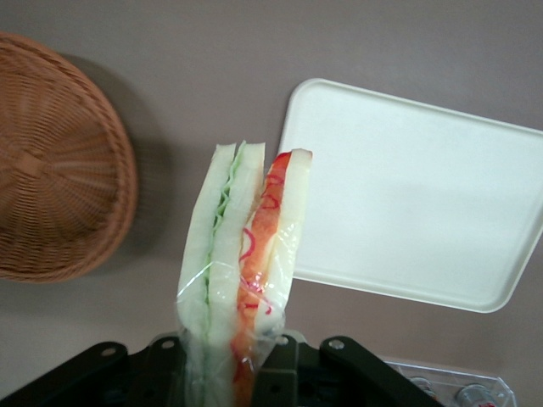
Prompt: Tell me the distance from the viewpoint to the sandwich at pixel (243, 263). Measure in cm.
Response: Estimated at 12.3 centimeters.

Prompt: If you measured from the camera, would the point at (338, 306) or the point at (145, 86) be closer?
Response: It looks like the point at (145, 86) is nearer.

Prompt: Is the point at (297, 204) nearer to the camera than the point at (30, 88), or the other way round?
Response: Looks like the point at (297, 204).

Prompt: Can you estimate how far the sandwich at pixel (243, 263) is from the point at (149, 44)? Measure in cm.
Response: My estimate is 37.0 centimeters.

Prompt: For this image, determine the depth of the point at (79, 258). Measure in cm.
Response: The camera is 42.5 centimeters from the point at (79, 258).

